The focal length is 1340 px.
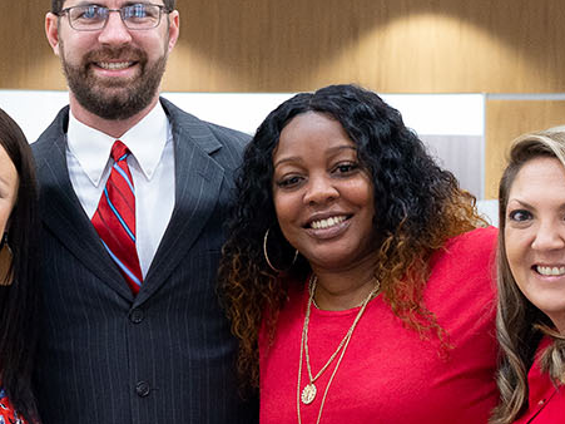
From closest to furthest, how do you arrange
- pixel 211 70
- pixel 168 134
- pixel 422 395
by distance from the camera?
1. pixel 422 395
2. pixel 168 134
3. pixel 211 70

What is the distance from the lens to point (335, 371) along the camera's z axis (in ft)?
7.20

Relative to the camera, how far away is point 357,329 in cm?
223

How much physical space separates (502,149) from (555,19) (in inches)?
29.0

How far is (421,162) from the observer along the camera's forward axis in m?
2.33

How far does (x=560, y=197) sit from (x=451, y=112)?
17.0 ft

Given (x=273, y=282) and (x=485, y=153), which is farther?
(x=485, y=153)

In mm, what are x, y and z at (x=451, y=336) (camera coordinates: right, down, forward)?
(270, 202, 2199)

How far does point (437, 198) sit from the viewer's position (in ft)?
7.61

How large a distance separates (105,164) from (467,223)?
67cm

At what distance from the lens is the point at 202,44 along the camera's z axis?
7040 millimetres

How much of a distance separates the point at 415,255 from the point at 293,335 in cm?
25

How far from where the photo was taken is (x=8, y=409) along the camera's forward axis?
2.04 meters

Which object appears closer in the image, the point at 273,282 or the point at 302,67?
the point at 273,282

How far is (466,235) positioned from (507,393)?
34 cm

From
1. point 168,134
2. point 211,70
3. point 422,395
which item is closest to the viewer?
point 422,395

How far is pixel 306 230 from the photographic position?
224 cm

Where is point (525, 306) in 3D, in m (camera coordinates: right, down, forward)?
(0.38, 0.15, 2.18)

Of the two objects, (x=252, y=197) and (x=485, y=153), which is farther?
(x=485, y=153)

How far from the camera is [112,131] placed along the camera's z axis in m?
2.51

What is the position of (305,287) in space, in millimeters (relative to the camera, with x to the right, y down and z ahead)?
(38, 135, 2404)

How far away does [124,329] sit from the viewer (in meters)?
2.32

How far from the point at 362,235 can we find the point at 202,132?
50 centimetres
